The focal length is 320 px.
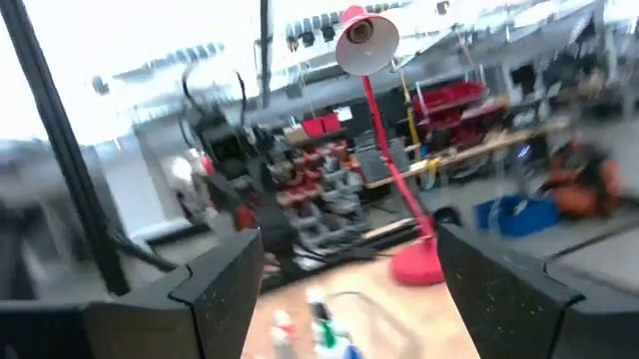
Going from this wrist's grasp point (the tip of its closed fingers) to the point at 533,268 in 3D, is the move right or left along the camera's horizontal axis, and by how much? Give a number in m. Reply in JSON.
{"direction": "right", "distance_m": 0.037}

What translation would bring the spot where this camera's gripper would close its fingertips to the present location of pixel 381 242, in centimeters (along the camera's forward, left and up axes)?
(67.2, -13.7, -13.2)

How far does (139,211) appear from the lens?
13.123ft

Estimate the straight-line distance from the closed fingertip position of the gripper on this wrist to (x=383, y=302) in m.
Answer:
0.481

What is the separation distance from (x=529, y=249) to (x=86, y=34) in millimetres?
4216

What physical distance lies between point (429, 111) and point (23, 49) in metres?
3.568

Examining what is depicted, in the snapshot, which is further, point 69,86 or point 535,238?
point 69,86

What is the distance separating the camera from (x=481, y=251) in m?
0.082

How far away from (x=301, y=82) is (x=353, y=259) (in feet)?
11.855

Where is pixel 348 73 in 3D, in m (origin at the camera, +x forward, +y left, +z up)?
(0.629, -0.054, 0.211)

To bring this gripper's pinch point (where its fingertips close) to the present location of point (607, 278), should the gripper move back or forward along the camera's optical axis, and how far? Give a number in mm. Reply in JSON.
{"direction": "forward", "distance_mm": 294}

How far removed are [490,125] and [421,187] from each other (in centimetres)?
142.5

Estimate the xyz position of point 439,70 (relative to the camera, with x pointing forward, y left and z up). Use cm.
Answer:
(401.3, -148.5, 138.6)

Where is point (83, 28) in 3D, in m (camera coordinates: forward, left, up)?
(2.989, 2.234, 1.433)

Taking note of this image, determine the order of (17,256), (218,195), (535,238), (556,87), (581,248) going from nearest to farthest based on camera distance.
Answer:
(218,195) < (581,248) < (535,238) < (17,256) < (556,87)

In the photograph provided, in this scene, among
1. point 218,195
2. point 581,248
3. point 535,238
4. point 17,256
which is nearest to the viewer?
point 218,195

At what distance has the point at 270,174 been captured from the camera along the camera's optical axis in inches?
19.13

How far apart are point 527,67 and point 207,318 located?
14.635 ft

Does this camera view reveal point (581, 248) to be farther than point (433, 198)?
No

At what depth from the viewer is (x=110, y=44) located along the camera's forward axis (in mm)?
3190

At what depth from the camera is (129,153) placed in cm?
398.6

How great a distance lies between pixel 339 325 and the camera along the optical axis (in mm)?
510

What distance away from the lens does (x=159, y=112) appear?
381.7 cm

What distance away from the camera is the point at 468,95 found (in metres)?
3.707

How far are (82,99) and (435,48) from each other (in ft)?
13.691

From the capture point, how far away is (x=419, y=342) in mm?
413
